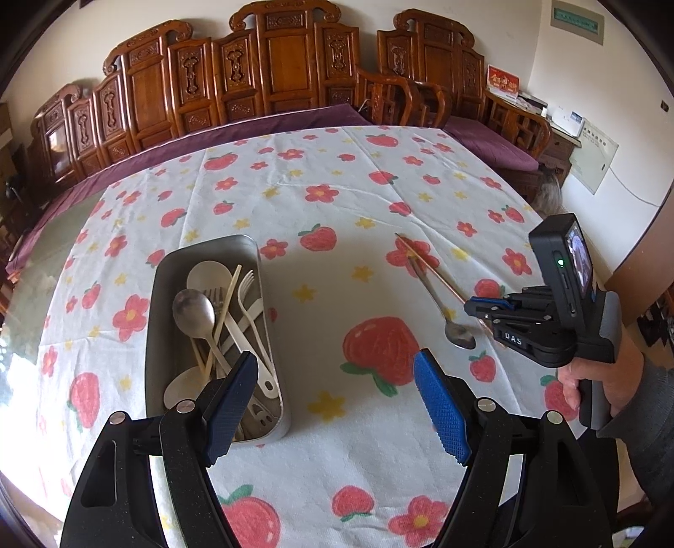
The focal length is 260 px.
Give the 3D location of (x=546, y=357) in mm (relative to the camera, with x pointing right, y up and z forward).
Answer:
(163, -55, 148)

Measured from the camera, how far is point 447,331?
10.32 inches

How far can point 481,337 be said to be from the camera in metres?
0.26

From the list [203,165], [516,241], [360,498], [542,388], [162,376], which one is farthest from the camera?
[203,165]

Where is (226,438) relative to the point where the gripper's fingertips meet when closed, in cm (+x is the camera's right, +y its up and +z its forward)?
(-4.1, -2.2, -5.2)

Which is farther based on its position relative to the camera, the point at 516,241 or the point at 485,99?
the point at 485,99

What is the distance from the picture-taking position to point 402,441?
19.9 centimetres

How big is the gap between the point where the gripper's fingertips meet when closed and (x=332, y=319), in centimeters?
14.2

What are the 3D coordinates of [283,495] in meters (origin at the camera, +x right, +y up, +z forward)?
(-0.046, -0.180, 0.167)

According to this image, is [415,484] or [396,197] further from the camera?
[396,197]

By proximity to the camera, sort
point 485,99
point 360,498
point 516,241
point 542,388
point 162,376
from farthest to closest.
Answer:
point 485,99 > point 516,241 > point 542,388 > point 162,376 > point 360,498

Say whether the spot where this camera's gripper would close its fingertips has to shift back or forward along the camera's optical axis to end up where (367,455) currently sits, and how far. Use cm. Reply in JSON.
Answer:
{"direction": "forward", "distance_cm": 6.2}

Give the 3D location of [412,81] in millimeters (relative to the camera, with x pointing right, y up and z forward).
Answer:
(242, 656, 611)

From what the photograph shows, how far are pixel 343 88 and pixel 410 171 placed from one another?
0.92m

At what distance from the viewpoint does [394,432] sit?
204 millimetres

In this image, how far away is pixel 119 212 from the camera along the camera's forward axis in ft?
1.31

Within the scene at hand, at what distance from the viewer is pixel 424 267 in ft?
1.04

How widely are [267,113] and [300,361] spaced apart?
3.995ft

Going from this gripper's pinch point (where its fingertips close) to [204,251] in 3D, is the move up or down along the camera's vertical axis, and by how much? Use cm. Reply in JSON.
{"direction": "up", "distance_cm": 7.5}

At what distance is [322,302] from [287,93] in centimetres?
117.1

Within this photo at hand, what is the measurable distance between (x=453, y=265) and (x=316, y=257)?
181mm

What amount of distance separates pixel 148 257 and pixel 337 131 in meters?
0.53

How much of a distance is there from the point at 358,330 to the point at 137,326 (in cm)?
27.6

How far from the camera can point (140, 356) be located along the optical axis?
0.23 metres

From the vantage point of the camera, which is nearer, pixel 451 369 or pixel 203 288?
pixel 451 369

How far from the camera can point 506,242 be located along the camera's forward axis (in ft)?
1.17

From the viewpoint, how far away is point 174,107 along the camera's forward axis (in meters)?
0.83
